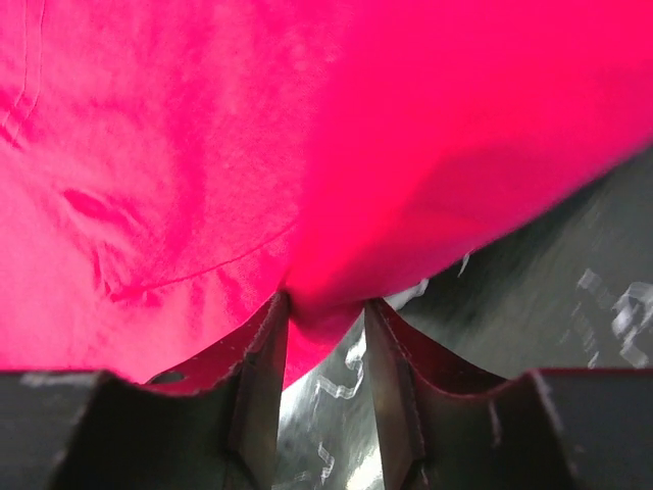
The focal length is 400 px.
<question>For this image, determine the depth of the point at [99, 252].</question>
<answer>Approx. 182 mm</answer>
<question>What's the depth to the point at [151, 178]?</question>
<answer>Approx. 160 mm</answer>
<question>So how far is the point at [99, 252] from the point at [535, 60]?</question>
<answer>Approx. 184 mm</answer>
<question>Between the point at [316, 363] and the point at [397, 235], what's closest to the camera?</question>
<answer>The point at [397, 235]</answer>
<question>Say which is more distant from the camera: the point at [535, 60] or the point at [284, 337].</question>
<answer>The point at [284, 337]</answer>
